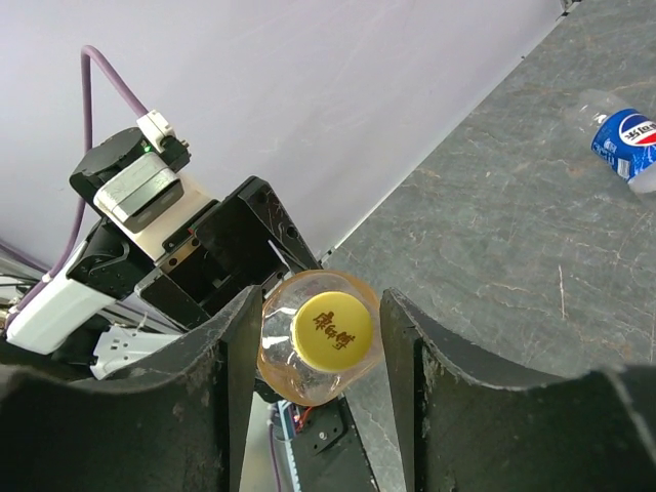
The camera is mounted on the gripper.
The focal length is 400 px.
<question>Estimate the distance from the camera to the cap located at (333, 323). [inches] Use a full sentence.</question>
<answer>Relative to the camera, the cap located at (333, 323) sits at a depth of 5.9 inches.</answer>
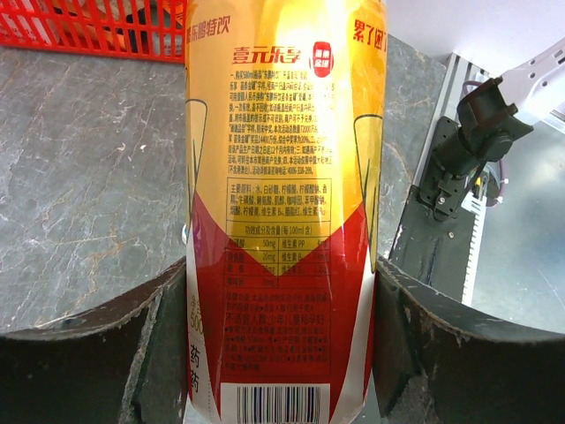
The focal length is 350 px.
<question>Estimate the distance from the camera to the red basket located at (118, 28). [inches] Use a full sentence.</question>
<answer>Relative to the camera, the red basket located at (118, 28) sits at a depth of 17.5 inches.</answer>
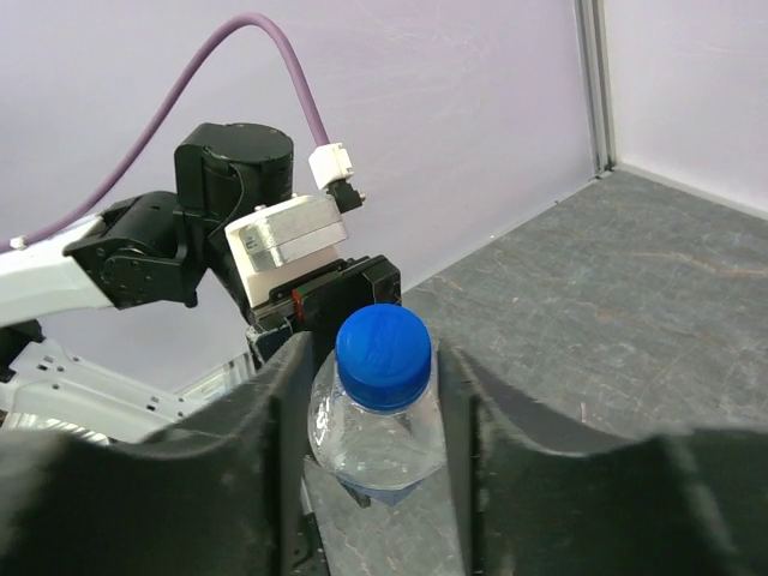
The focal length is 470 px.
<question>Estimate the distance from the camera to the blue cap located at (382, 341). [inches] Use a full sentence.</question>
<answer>Relative to the camera, the blue cap located at (382, 341) sits at a depth of 5.5 inches.</answer>
